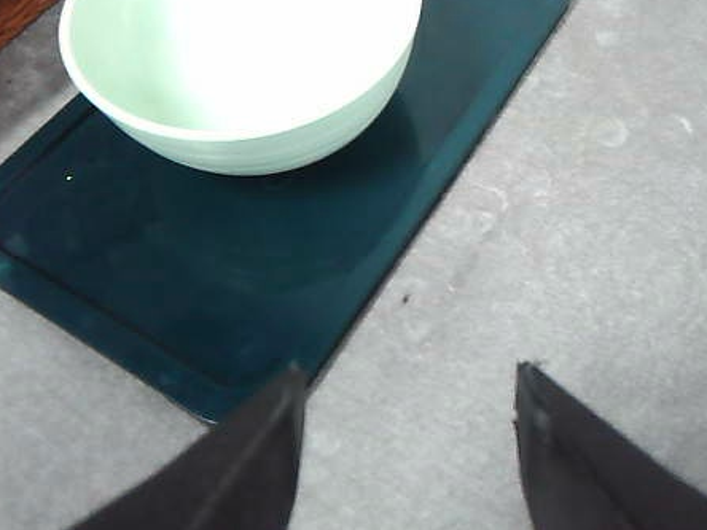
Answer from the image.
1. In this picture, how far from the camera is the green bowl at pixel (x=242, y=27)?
Depth: 316 millimetres.
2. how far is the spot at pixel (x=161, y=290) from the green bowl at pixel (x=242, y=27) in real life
~122 millimetres
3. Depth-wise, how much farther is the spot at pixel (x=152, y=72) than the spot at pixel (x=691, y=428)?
55 millimetres.
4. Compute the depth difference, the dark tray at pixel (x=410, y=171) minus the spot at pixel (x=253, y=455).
198 millimetres behind.
